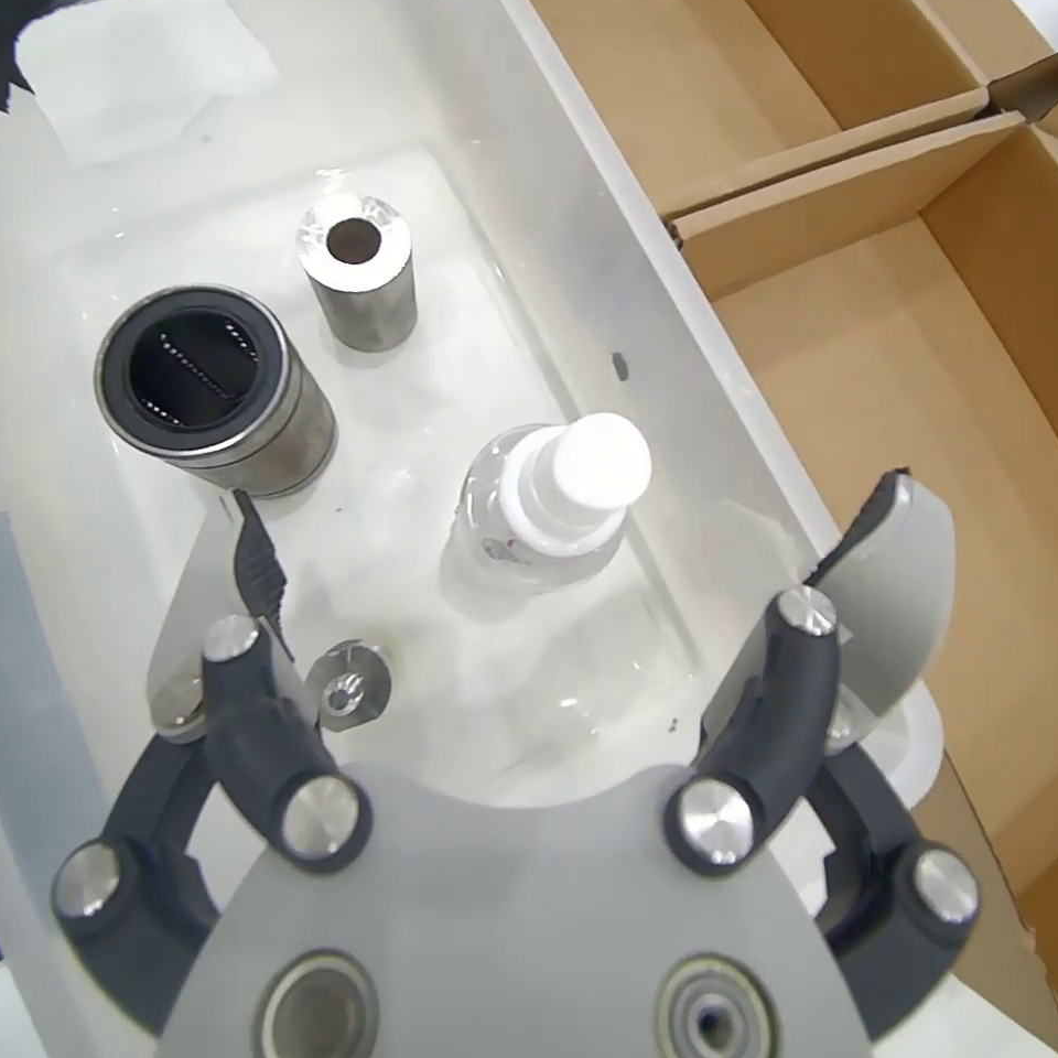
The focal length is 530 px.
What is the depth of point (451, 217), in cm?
24.3
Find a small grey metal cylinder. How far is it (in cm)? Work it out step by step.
Pixel: (352, 241)
Edges: (350, 194), (362, 350)
Span in the image = √((362 - 350)² + (350 - 194)²) = 156 px
Physical span ≈ 5.8 cm
Distance from the camera = focal length × physical span / span in the image = 530 × 5.8 / 156 = 19.7 cm
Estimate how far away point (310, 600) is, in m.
0.20
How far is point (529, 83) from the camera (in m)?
0.16
